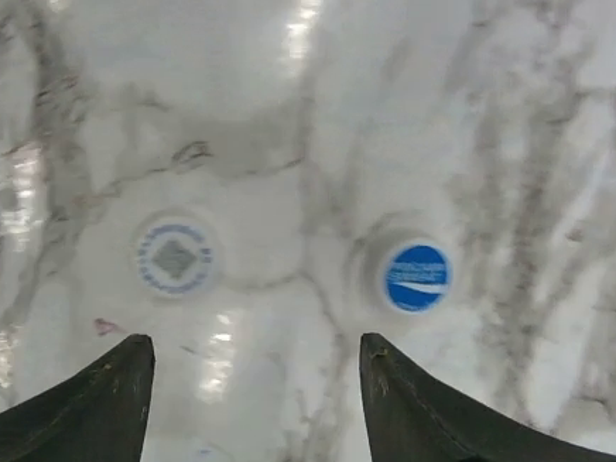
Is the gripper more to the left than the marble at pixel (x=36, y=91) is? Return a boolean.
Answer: false
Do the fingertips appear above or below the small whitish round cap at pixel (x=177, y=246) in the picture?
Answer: below
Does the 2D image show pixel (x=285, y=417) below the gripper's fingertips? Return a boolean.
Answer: true
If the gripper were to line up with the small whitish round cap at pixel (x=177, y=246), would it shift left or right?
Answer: left
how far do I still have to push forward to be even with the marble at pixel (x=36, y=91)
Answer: 7.7 centimeters
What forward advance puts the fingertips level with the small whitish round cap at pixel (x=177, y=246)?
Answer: 5.3 centimeters
